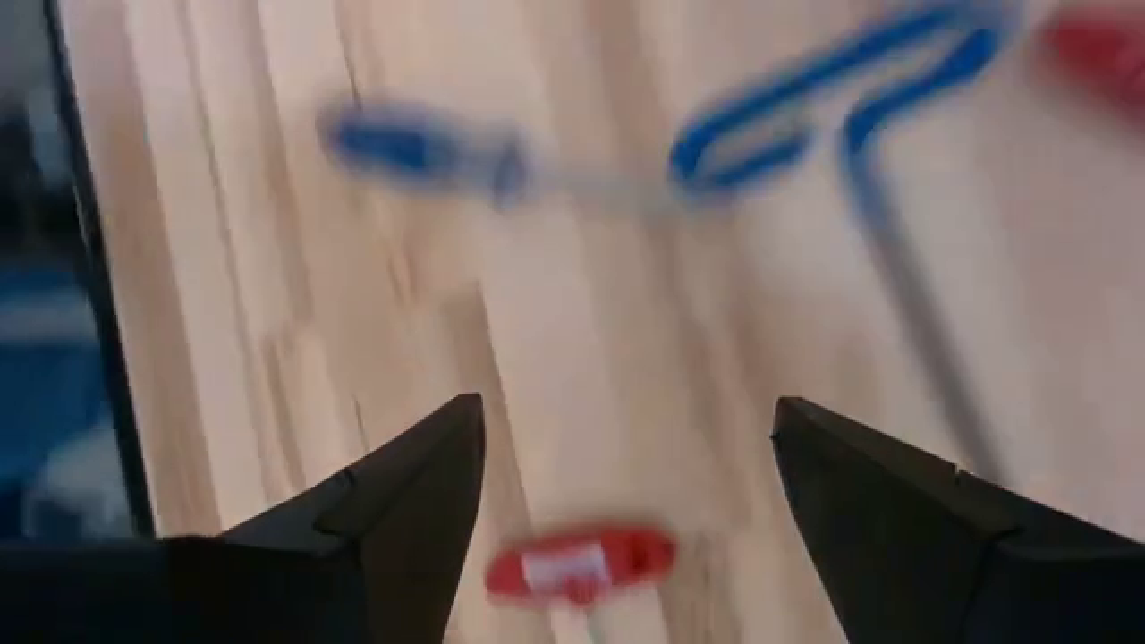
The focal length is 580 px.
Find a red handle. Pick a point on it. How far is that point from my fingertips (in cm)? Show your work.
Where the fingertips would meet: pixel (633, 425), depth: about 10.9 cm
Red handle: pixel (576, 564), depth: about 21.2 cm
Ahead = object depth - fingertip depth = 21.2 - 10.9 = 10.3 cm
Right of the fingertips: about -1.0 cm
Down from the fingertips: about 6.9 cm
Distance = sqrt(ahead^2 + right^2 + down^2) = sqrt(10.3^2 + (-1.0)^2 + 6.9^2) = 12.4 cm
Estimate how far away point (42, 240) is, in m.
0.319
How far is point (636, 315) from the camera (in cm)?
22.0
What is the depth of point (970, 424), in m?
0.183
